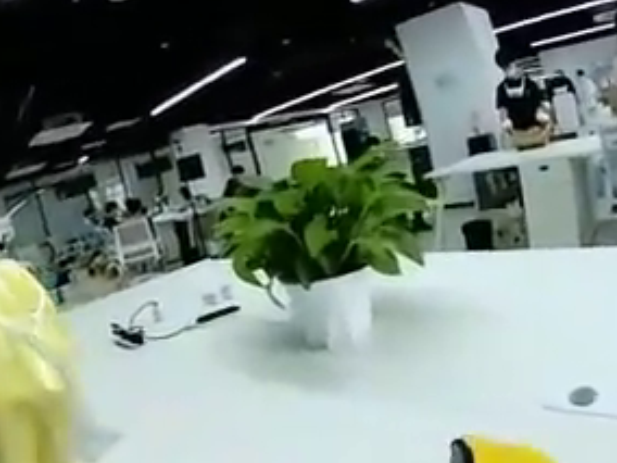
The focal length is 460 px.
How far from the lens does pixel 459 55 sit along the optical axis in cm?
440.8

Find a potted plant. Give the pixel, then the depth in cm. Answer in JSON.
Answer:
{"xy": [318, 231], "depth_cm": 65.7}

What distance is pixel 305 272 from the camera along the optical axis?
72.8 cm

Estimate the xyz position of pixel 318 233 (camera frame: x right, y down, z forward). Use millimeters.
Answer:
(14, 3, 654)

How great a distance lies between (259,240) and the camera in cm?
72.7

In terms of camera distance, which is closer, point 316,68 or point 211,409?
point 211,409

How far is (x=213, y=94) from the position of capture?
18.830 ft

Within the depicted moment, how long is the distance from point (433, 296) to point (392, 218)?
0.24 meters

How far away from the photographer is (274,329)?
3.036 ft

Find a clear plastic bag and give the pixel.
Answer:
(9, 431)

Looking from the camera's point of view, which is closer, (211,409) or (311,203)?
(211,409)

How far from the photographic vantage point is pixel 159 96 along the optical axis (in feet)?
17.21

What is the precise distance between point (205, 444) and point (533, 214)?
2702mm

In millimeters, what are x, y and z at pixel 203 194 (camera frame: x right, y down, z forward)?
(-1303, -466, 5590)

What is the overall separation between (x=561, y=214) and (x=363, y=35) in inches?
142.19

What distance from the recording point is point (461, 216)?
4.20 meters

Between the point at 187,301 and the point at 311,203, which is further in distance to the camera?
the point at 187,301

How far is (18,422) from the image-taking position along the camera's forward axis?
0.08 metres

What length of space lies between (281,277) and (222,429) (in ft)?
0.89
